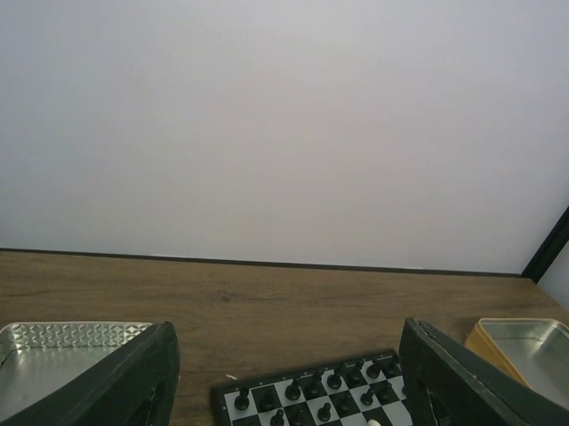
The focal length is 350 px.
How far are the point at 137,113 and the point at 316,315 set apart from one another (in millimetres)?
431

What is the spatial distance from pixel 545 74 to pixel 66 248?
91.4 centimetres

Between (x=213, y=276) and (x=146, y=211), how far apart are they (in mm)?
165

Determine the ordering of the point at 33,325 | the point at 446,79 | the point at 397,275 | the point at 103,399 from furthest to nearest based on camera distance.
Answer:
the point at 397,275
the point at 446,79
the point at 33,325
the point at 103,399

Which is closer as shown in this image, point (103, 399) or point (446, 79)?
point (103, 399)

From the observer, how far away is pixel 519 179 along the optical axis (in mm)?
729

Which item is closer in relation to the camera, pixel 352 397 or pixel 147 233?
pixel 352 397

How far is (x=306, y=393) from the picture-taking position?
439 mm

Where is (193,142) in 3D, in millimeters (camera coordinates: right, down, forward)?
(-154, -120, 565)

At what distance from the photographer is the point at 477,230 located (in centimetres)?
78.2

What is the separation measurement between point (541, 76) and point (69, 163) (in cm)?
82.1

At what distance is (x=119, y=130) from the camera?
0.534 m

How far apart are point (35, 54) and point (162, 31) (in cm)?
17.2

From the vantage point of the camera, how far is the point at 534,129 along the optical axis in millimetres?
671

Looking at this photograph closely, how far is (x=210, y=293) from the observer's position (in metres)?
0.583

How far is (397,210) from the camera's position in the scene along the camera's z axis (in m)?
0.711

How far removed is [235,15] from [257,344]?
47.2 centimetres

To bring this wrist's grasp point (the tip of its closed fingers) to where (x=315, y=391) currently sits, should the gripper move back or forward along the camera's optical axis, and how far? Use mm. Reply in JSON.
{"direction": "forward", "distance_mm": 340}

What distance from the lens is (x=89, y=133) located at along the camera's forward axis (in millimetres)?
528

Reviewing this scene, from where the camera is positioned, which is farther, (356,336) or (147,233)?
(147,233)

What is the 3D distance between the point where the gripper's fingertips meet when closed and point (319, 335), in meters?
0.484

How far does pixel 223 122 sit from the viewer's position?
21.92 inches

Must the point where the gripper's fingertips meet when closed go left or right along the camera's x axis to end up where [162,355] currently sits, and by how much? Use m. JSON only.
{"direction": "left", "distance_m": 0.031}

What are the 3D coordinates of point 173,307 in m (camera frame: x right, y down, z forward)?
(-0.177, 0.142, 0.539)

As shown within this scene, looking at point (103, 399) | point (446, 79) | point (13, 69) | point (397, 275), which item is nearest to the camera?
point (103, 399)

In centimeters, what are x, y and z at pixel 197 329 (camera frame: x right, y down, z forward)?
(-13.3, 16.8, 51.2)

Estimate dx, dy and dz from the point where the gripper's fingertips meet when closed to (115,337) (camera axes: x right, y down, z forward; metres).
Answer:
(-0.224, 0.122, 0.350)
